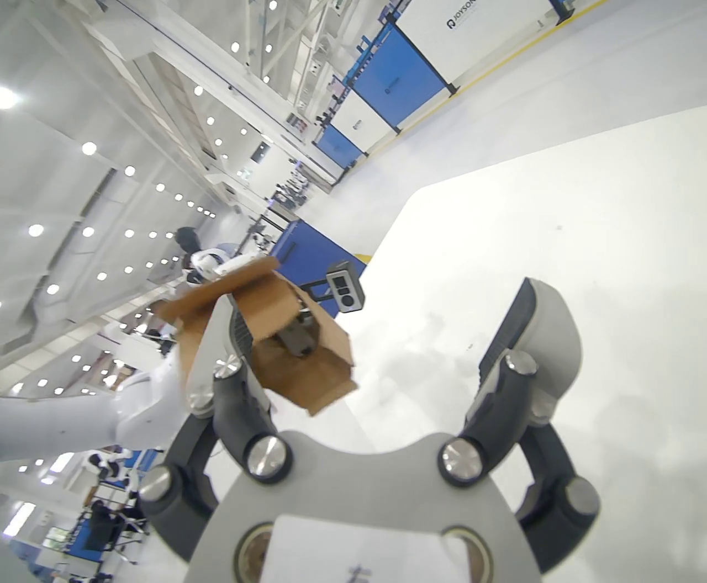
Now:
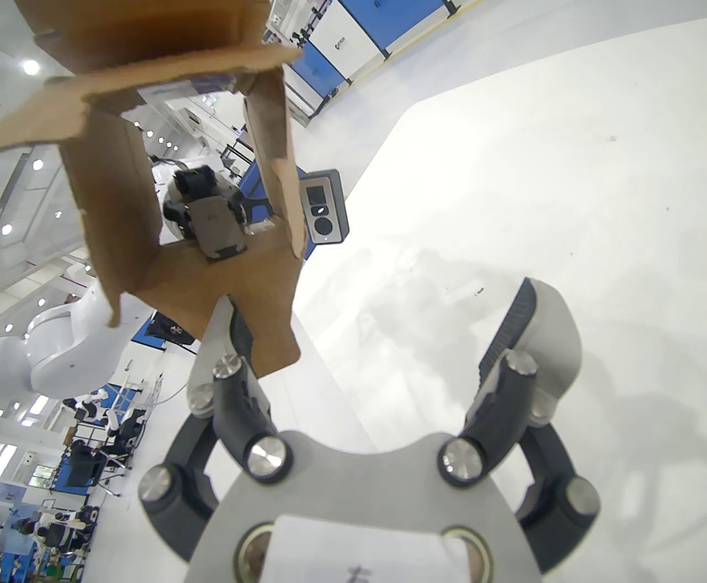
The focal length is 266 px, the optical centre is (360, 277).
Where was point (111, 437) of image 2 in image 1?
[131, 499]
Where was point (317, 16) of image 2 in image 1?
[337, 102]
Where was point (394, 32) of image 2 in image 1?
[403, 112]
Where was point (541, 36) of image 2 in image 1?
[533, 110]
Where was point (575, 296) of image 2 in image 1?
hidden
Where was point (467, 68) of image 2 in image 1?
[469, 140]
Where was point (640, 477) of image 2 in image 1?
hidden
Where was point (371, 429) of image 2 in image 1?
hidden
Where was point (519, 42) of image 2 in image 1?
[514, 116]
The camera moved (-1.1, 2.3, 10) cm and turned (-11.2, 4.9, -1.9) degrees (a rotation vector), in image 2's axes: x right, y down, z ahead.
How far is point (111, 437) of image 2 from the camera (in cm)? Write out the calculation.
Same point in image 1: (131, 499)
Lens distortion: too large to triangulate
Estimated depth ≈ 381.3 cm
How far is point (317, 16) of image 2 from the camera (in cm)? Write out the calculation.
Same point in image 1: (337, 102)
Lens distortion: too large to triangulate
Estimated depth ≈ 372.5 cm
